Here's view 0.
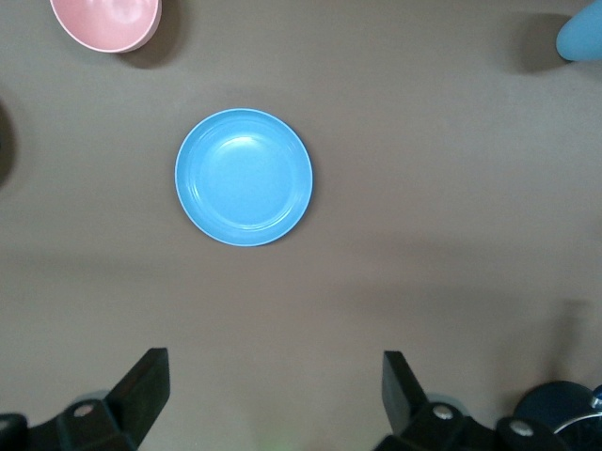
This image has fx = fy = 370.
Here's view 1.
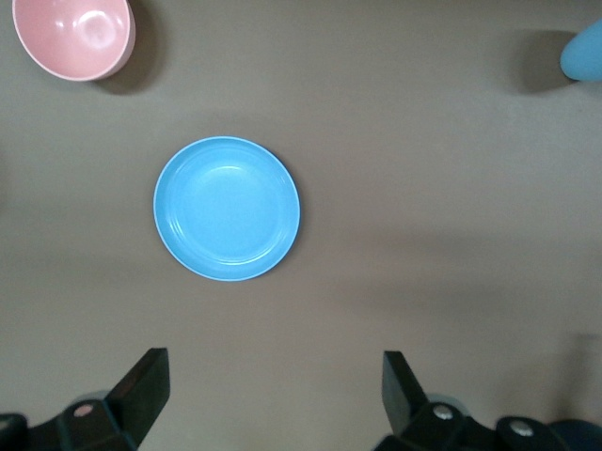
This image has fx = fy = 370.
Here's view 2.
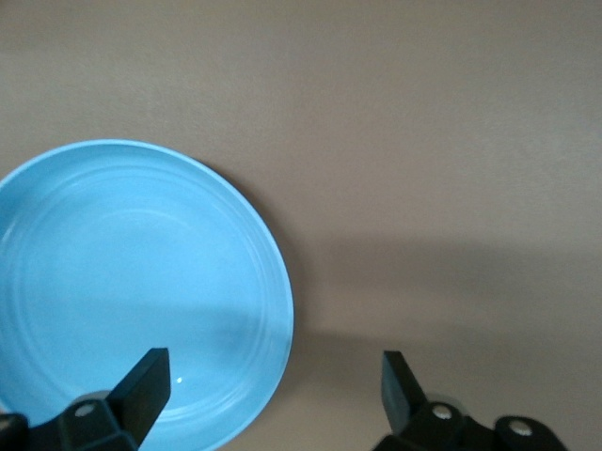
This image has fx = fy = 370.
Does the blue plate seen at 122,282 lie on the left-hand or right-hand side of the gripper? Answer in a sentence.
That's left.
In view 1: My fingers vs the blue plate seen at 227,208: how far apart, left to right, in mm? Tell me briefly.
Around 93mm to the left.
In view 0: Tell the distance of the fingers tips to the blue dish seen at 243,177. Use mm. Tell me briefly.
approx 410mm
